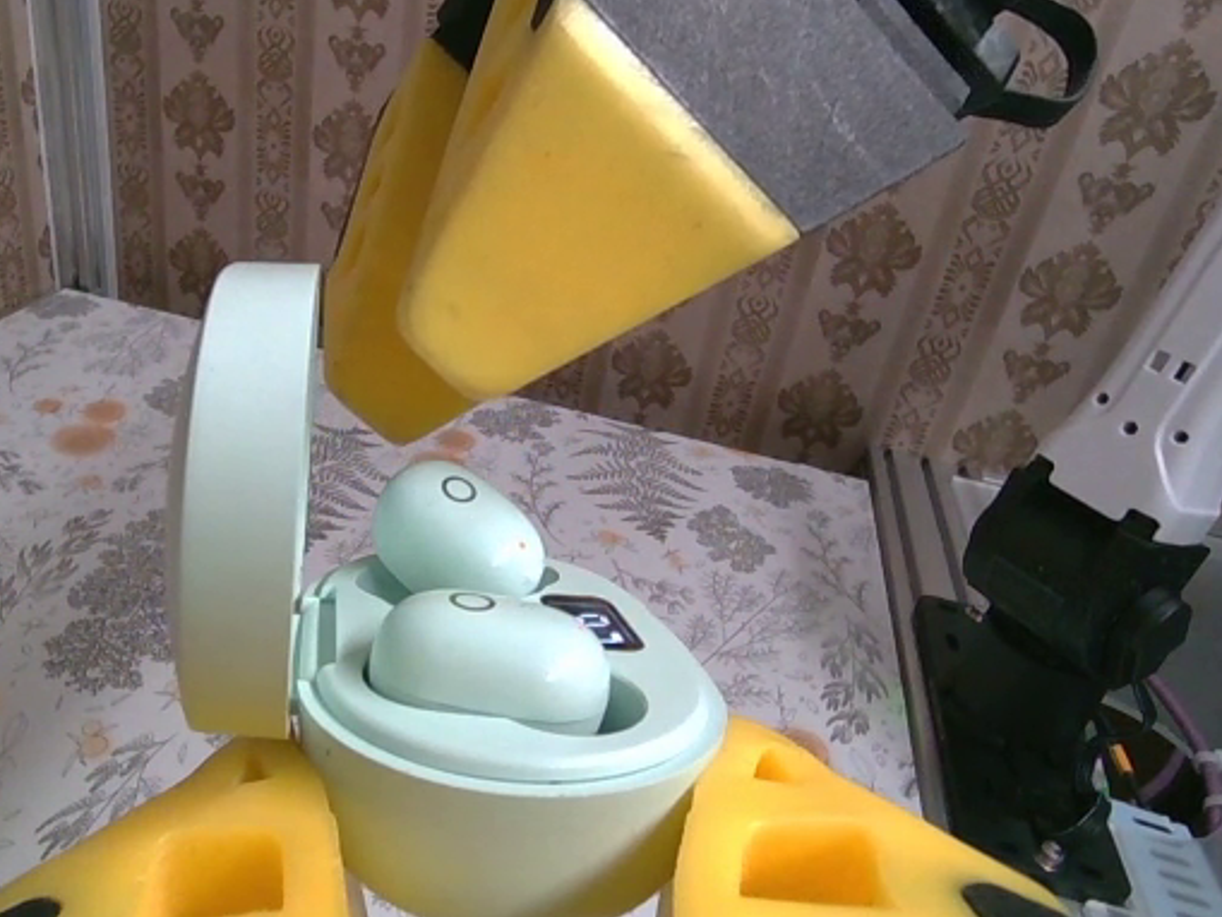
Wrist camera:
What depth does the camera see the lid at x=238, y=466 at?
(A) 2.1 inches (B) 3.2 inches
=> B
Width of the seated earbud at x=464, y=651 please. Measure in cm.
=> 1.2 centimeters
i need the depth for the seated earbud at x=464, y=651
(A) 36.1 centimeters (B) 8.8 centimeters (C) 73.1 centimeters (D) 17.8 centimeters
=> B
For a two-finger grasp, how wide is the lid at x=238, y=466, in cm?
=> 1.2 centimeters
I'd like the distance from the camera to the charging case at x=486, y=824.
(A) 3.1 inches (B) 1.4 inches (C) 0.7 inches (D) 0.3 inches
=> A
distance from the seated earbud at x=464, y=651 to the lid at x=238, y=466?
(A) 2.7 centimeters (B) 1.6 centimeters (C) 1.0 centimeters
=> A
